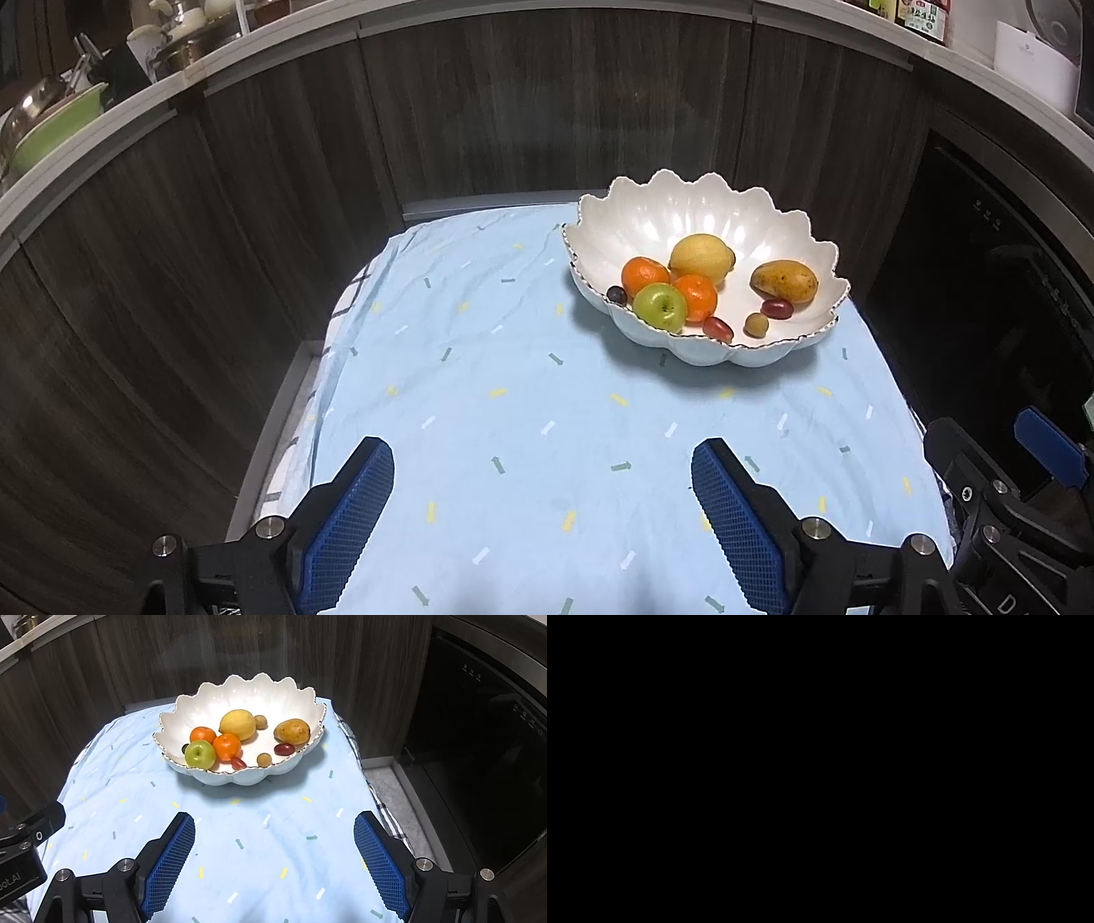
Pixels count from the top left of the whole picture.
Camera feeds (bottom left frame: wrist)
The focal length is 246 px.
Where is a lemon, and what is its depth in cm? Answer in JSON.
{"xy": [237, 725], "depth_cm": 39.6}
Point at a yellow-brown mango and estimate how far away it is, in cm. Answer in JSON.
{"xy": [291, 731], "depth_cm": 37.3}
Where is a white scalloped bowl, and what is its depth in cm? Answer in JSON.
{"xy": [247, 696], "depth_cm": 49.7}
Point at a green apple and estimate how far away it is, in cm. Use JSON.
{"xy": [200, 754], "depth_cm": 35.1}
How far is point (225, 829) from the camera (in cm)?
30.2
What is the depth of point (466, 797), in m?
0.511
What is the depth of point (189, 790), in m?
0.358
